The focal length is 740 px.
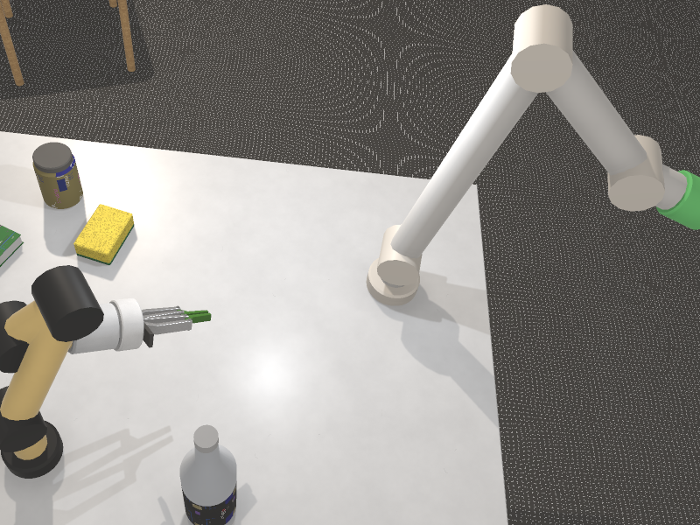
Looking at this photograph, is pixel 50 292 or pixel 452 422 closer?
pixel 50 292

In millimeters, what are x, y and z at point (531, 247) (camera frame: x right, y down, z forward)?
(598, -50, 2449)

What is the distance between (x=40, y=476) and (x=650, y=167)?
1.02m

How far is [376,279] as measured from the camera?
1409mm

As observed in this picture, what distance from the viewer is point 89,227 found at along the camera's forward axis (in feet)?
4.56

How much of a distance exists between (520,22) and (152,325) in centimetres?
65.8

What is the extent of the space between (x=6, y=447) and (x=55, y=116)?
5.678 feet

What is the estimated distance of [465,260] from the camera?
59.36 inches

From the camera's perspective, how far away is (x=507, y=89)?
1.00m

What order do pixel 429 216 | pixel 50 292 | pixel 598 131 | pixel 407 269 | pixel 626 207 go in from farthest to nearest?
pixel 407 269, pixel 429 216, pixel 626 207, pixel 598 131, pixel 50 292

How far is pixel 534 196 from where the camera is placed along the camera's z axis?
2.58m

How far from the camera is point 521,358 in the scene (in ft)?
7.20

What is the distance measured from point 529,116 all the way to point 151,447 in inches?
82.26

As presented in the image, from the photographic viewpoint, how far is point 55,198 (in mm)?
1418

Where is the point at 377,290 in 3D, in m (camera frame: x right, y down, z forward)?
(0.052, 0.053, 1.398)

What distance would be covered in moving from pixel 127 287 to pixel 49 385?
37.9 centimetres

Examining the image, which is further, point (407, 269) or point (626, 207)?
point (407, 269)

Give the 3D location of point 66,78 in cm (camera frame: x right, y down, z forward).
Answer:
(-100.2, -65.0, 262.6)

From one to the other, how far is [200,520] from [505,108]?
72.2 centimetres

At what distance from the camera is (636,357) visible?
2.25 m

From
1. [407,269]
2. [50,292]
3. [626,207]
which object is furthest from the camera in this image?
[407,269]

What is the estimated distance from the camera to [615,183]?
1070mm
